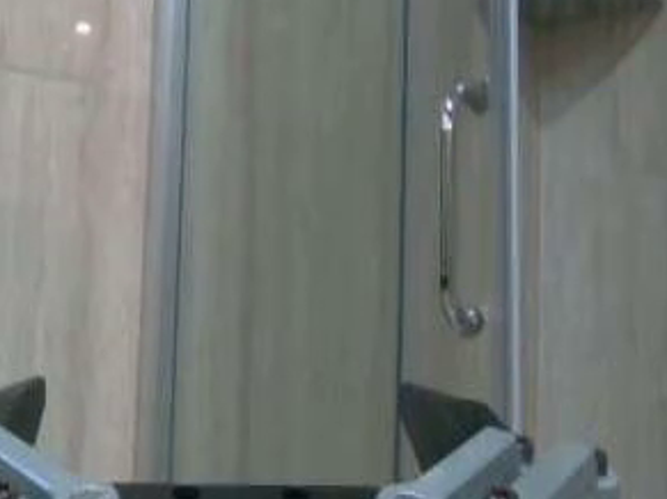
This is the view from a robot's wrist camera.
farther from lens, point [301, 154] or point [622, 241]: point [622, 241]
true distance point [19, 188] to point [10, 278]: 75 mm
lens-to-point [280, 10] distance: 802 mm
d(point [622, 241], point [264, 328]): 797 mm
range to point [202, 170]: 869 mm
